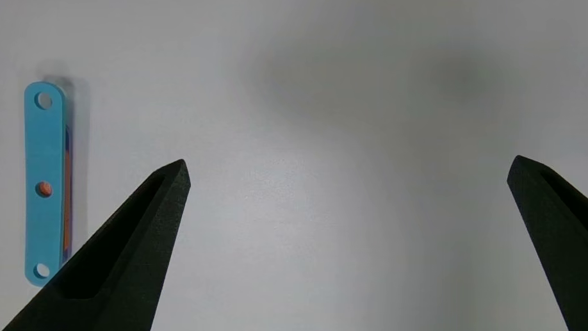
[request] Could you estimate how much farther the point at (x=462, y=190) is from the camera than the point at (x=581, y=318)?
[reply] 16.4 cm.
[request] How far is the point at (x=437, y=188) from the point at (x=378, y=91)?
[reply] 6.8 cm.
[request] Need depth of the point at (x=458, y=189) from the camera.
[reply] 24.7 cm.
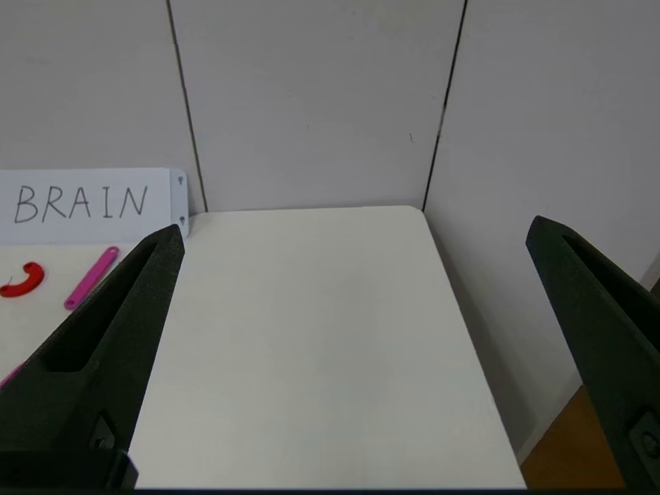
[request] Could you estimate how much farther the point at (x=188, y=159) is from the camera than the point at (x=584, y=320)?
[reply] 63.8 cm.
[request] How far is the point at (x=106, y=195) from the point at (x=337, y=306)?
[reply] 43.1 cm.
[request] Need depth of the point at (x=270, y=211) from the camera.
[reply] 82.5 cm.
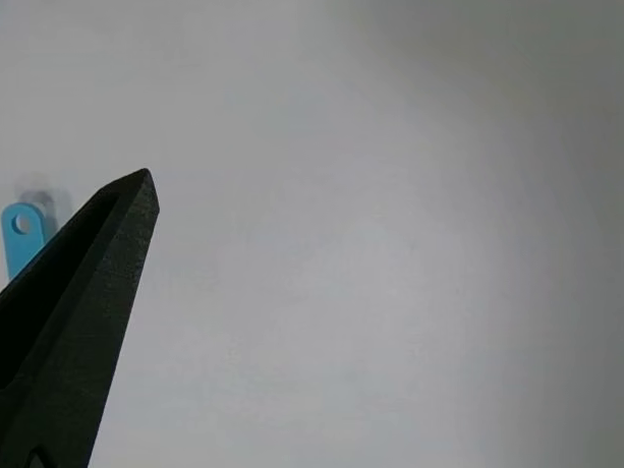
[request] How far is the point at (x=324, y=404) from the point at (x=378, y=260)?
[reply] 7.4 cm.
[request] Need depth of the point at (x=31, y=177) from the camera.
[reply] 32.0 cm.
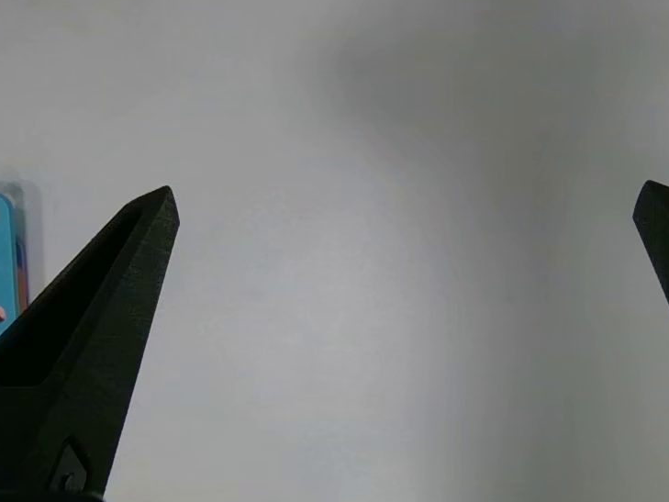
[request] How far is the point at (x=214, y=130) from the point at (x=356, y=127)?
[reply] 6.7 cm.
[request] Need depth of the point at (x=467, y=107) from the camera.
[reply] 26.8 cm.
